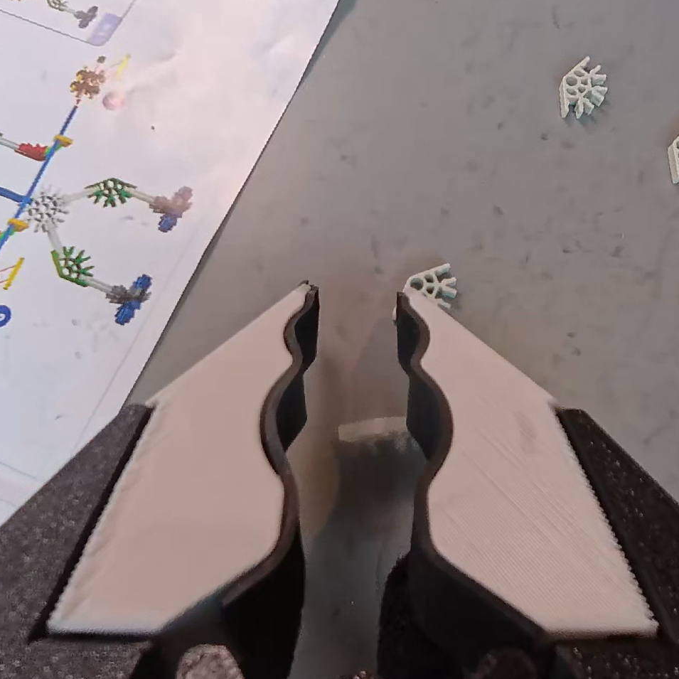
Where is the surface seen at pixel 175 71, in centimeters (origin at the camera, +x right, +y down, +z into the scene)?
(-5.3, -8.7, 19.5)

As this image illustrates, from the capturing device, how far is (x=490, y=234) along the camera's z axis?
173 mm

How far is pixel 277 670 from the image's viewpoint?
13.8 centimetres

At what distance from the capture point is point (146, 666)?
6.0cm

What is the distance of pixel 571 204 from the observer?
0.575 feet

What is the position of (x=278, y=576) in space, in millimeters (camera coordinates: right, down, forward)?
(-7, 29, 70)

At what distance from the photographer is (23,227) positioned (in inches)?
7.06

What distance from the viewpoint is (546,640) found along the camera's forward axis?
6.1 centimetres

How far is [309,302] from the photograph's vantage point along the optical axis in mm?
130

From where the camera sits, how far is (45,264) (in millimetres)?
175

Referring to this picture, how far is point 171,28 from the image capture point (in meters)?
0.200
